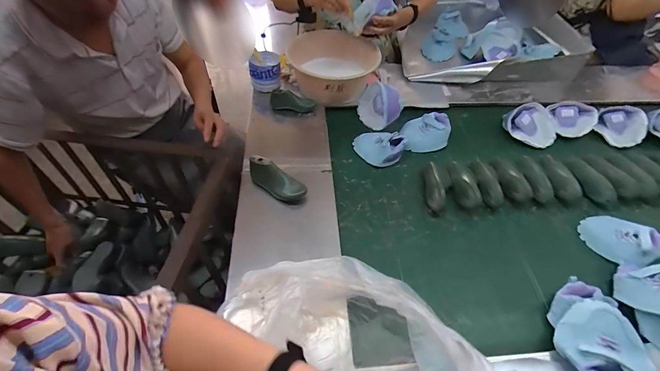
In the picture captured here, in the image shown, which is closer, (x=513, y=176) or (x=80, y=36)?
(x=80, y=36)

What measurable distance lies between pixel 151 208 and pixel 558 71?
1.551 m

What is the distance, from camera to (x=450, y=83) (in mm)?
1163

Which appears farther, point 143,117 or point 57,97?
point 143,117

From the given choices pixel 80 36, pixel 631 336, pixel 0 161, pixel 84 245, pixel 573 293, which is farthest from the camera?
pixel 84 245

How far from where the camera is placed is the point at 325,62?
1.213m

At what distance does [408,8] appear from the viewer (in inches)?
39.41

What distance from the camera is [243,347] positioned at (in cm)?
34.1

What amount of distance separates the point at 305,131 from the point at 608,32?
4.128ft

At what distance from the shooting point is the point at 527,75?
1184 mm

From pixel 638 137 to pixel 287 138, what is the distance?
3.673ft

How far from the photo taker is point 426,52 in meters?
1.280

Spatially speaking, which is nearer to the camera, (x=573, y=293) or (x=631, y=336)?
(x=631, y=336)

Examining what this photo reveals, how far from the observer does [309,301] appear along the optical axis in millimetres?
620

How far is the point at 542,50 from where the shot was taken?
49.46 inches

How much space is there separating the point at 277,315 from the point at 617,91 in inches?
59.79

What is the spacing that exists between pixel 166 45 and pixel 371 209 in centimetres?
71.7

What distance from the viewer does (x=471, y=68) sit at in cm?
110.5

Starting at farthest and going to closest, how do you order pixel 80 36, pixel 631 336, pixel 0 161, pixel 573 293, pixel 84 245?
pixel 84 245 > pixel 0 161 > pixel 80 36 > pixel 573 293 > pixel 631 336

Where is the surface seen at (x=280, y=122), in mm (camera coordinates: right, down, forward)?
(-164, -209, 1068)

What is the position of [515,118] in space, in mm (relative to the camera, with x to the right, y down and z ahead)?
(602, -218, 1047)

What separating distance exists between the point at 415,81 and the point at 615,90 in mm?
801

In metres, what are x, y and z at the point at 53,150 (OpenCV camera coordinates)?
(-0.865, -0.111, 1.011)
